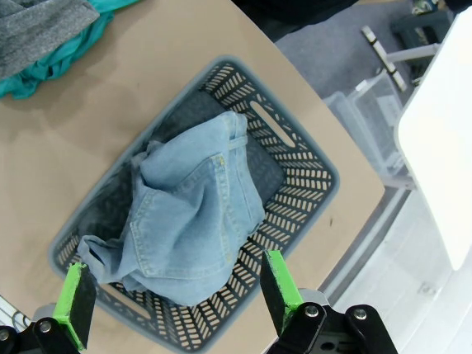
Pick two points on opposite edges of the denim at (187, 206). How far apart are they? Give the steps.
Physical size ≈ 26.0 cm
Edge pixels: (134, 290), (245, 117)
Size in the image = sqrt((245 - 134)^2 + (290 - 117)^2) = 206 px
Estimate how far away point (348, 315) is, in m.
0.092
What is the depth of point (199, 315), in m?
0.379
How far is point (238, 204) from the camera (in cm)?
36.3
